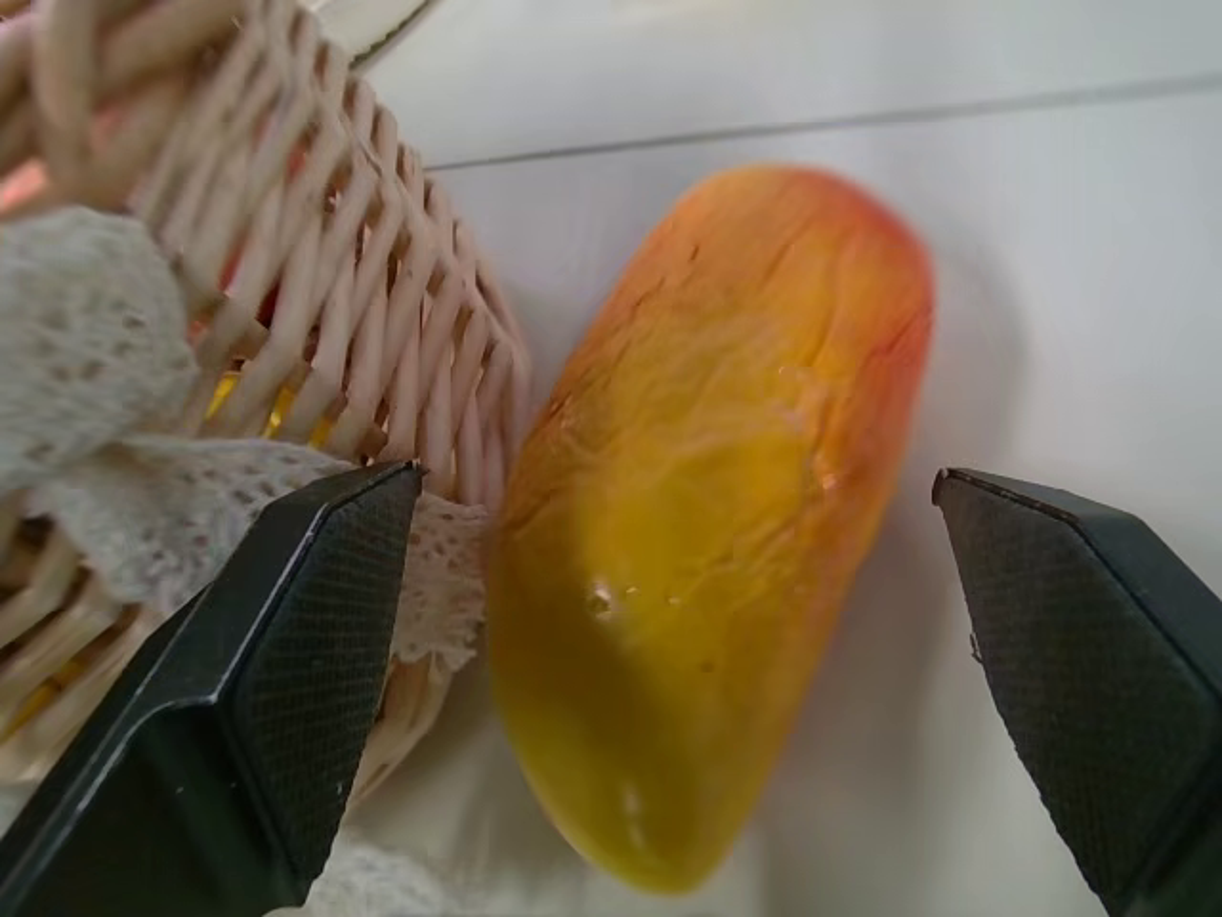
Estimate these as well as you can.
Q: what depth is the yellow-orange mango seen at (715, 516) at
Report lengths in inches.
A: About 3.6 inches from the camera.
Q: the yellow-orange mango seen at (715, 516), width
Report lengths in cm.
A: Looks like 4.7 centimetres.
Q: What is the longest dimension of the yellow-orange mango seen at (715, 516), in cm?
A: It measures roughly 10.2 centimetres.
